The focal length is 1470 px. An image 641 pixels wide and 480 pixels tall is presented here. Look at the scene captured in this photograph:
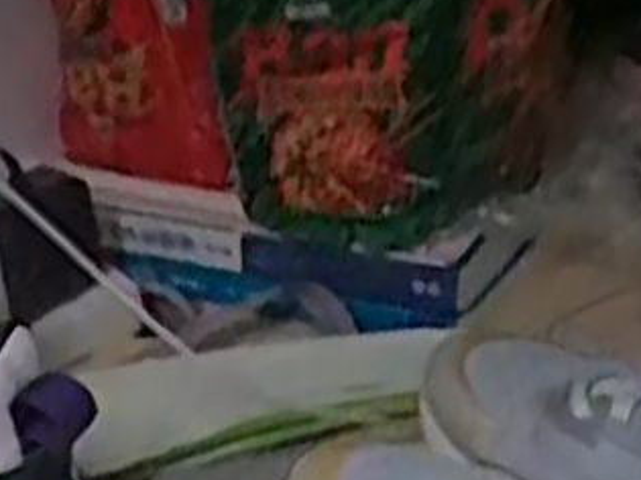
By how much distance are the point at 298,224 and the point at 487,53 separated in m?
0.137

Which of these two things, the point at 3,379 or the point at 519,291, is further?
the point at 519,291

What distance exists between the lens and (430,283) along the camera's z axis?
73.5 centimetres

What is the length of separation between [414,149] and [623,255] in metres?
0.142

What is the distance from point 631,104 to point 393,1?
0.153 m

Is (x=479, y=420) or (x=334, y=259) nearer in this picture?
(x=479, y=420)

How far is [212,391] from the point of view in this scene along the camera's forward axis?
2.338 ft

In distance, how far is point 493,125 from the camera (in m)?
0.790

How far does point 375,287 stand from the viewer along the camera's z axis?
75.7cm

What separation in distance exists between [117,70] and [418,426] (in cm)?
29.2

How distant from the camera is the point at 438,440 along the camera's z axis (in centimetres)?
61.5

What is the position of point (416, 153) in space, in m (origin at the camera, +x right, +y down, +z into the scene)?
(0.048, -0.043, 0.729)

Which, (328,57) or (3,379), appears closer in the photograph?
(3,379)

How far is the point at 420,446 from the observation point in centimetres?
63.5

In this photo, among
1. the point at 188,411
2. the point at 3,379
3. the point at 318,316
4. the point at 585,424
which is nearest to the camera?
the point at 3,379

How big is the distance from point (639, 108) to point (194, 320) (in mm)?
270

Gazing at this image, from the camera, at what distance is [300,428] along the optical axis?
2.112 feet

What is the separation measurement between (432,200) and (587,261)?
11.6 cm

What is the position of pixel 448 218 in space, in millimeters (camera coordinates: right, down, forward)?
(65, -11, 742)

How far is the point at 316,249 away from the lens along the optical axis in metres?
0.768

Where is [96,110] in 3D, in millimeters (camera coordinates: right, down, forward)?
(-126, -73, 828)

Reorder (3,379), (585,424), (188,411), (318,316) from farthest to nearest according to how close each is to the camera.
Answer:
(318,316) → (188,411) → (585,424) → (3,379)

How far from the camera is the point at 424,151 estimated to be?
2.392ft
